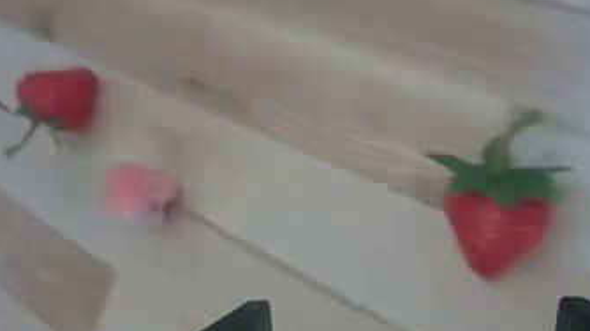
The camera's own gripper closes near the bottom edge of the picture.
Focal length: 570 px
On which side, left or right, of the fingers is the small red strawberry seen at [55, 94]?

left

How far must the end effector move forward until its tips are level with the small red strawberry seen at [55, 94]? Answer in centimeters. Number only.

18

